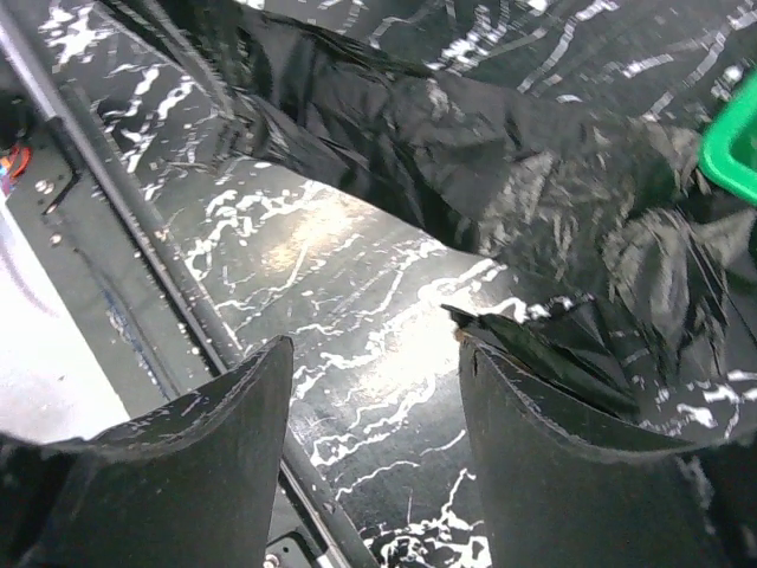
1. As the image shows it, is the black trash bag at (589, 200) left or right of the green tray at (739, 115)?
left
2. With a forward move of 100 millimeters, do the fingertips end up beyond where they'd be level with the black trash bag at (589, 200)?
no
